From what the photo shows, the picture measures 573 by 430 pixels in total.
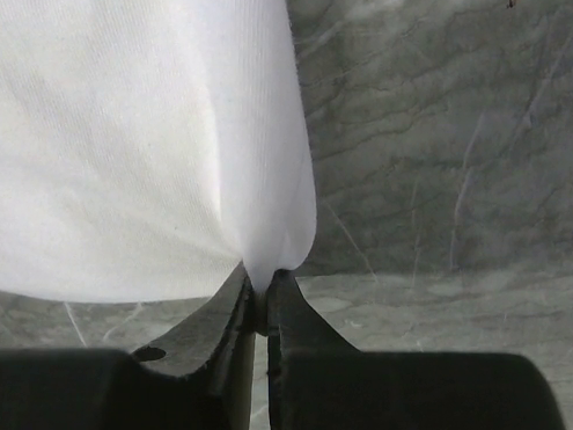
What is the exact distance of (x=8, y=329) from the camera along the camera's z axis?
0.752 ft

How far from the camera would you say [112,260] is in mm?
170

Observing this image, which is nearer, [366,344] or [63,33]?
[63,33]

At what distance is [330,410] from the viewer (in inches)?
1.22

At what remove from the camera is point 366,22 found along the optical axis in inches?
3.80

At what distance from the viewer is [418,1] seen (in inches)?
3.61

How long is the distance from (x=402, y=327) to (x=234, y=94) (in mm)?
97

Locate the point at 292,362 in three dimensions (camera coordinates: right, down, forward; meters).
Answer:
(0.000, 0.011, 0.034)

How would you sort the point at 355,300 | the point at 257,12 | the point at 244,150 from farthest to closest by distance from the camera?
the point at 355,300
the point at 244,150
the point at 257,12

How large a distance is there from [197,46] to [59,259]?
0.365ft

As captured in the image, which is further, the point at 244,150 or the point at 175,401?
the point at 244,150

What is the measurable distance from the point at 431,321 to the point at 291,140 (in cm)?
8.0

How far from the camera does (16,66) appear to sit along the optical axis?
0.125m

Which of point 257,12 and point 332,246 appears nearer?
point 257,12

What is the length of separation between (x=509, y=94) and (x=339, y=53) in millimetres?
38

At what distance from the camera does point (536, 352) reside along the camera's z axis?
15.0 centimetres

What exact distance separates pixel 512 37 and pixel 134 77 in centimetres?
9.0

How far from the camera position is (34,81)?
0.416 feet

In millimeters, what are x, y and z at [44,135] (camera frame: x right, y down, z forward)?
(-74, -24, 138)

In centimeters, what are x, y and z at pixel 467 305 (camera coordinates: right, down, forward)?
(5.7, 2.8, 14.3)

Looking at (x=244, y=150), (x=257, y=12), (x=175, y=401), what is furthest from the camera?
(x=244, y=150)

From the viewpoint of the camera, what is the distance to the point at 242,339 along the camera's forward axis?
90mm
